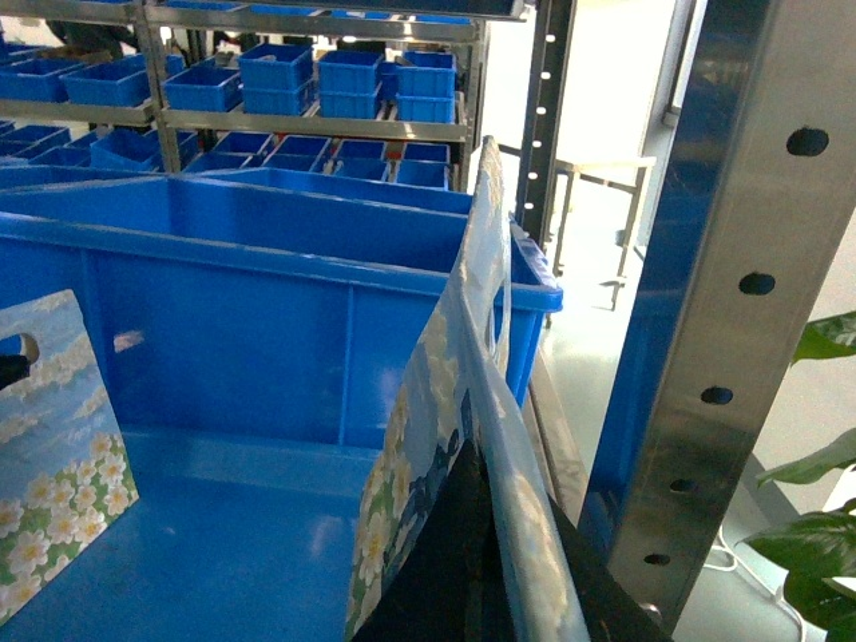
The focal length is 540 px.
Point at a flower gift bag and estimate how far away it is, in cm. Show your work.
Location: (67, 482)
Opposite edges: (68, 290), (68, 562)
Apparent span = 562 - 290 = 272 px
Real span: about 16.2 cm
Distance from the camera = focal length * real span / apparent span = 540 * 16.2 / 272 = 32.2 cm
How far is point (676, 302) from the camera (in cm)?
20.6
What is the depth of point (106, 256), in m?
0.36
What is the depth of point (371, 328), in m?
0.37
